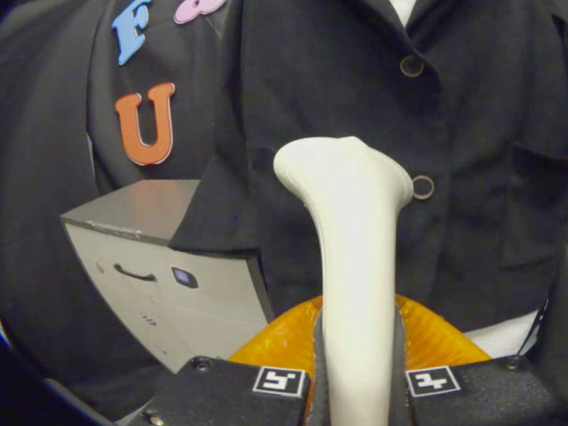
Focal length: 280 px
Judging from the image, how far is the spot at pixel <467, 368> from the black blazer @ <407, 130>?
21.3cm
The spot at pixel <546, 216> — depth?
18.2cm
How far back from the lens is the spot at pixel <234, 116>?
31.8cm
